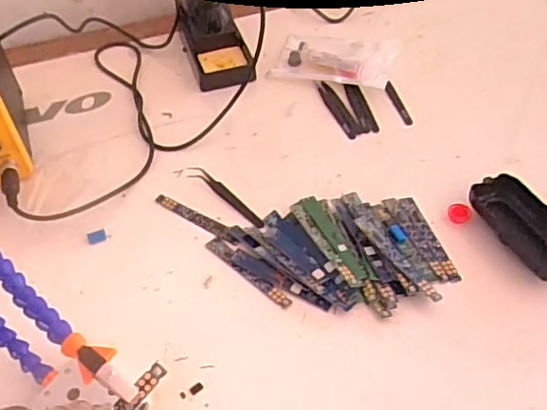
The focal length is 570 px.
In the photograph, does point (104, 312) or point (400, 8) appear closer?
point (104, 312)

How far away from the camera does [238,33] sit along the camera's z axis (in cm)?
72.1

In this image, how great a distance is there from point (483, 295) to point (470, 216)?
79 mm

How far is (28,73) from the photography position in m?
0.717

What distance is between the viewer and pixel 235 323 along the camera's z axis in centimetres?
48.3

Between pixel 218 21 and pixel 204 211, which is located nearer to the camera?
pixel 204 211

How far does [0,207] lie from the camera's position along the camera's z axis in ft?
1.821

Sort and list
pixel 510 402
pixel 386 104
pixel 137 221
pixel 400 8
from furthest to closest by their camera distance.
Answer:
pixel 400 8
pixel 386 104
pixel 137 221
pixel 510 402

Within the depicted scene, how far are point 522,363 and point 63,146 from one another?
49.8 centimetres

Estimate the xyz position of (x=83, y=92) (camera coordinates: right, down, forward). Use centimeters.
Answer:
(-23.0, -13.7, 68.7)

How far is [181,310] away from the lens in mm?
493

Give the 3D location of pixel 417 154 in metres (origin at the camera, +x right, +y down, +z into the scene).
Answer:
(0.151, -0.053, 0.610)

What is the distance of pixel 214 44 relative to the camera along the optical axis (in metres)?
0.719

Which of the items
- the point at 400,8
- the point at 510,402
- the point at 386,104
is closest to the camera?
the point at 510,402

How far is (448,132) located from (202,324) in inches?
13.44

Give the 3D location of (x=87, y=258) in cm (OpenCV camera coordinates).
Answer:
(-17.3, 5.0, 52.6)

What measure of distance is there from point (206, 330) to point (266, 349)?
5.4 cm

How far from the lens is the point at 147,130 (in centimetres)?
63.3

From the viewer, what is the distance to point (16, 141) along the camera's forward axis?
0.555 m

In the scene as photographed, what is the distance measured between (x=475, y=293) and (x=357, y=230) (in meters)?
0.113

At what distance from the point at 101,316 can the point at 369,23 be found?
0.518m

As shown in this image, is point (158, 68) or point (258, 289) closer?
point (258, 289)

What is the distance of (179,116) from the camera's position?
65.2 cm
